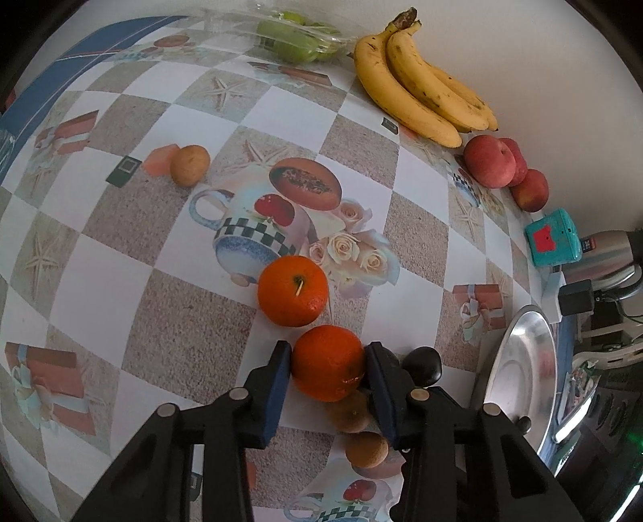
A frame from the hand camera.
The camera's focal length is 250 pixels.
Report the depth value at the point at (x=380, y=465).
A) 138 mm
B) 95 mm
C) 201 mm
A
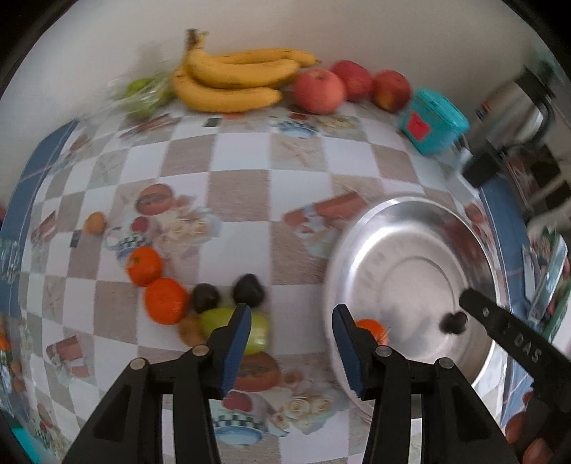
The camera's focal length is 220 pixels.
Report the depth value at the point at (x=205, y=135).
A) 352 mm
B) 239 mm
B
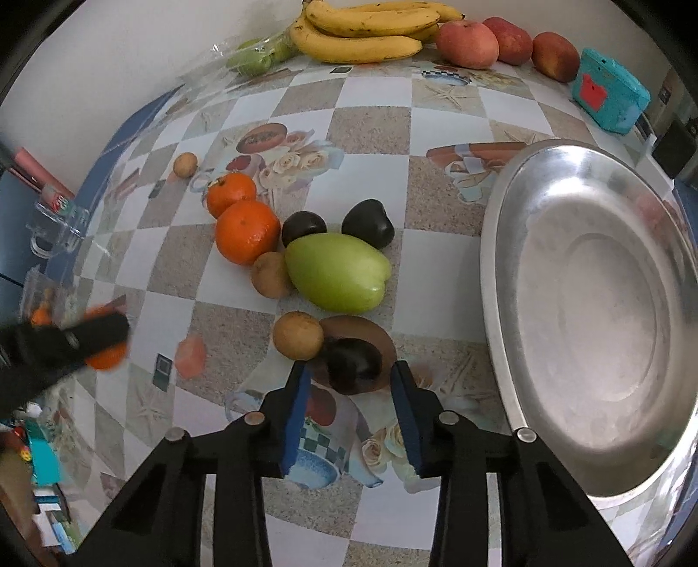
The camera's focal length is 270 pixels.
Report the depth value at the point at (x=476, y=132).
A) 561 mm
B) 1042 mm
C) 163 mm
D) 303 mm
C
